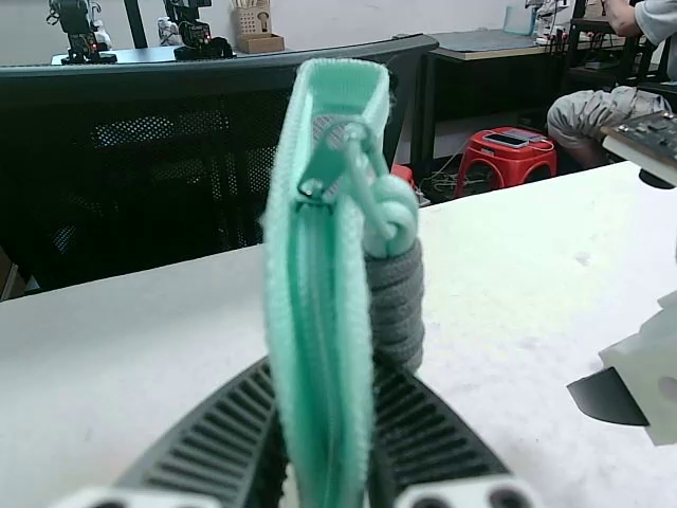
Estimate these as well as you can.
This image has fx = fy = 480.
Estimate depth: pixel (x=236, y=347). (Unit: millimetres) 369 mm
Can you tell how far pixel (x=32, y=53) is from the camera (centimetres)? 174 cm
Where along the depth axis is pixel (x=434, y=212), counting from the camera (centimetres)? 61 cm
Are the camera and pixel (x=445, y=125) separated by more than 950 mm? Yes
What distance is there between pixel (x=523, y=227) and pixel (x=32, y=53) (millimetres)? 1912 mm
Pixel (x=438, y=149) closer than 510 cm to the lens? Yes
